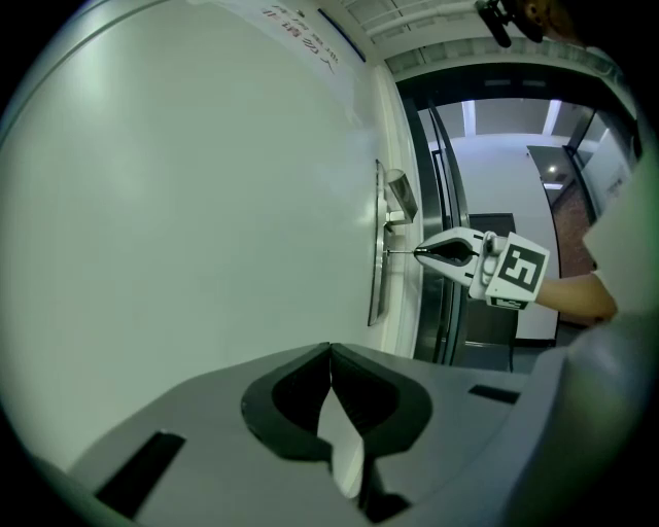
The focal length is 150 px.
Q: Work out how far the thin key shaft at <399, 251> is from pixel <335, 176>. Tell me briefly. (Use skip if it's out of view.)
A: About 7.7 inches apart.
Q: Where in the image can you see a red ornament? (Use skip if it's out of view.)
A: skip
Q: Find the lock plate. Give the pixel, then the depth in inches. (Use skip if it's out of view.)
A: <377, 257>, 10.4 inches
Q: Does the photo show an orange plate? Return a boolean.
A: False
